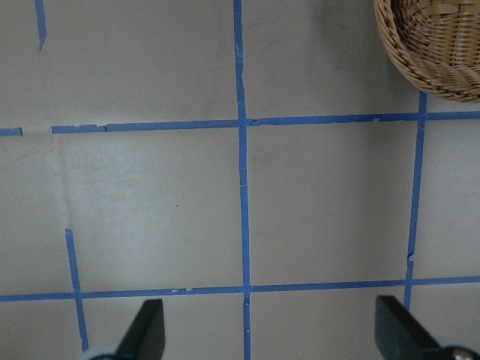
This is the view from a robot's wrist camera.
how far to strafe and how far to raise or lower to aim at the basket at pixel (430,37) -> 21.8 centimeters right and 20.2 centimeters up to line up with the basket.
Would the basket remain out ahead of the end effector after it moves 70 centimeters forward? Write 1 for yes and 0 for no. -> 0
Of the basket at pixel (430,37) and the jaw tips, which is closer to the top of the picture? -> The basket at pixel (430,37) is closer to the top edge than the jaw tips.
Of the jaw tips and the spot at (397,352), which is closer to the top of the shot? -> The jaw tips are nearer the top of the shot than the spot at (397,352).
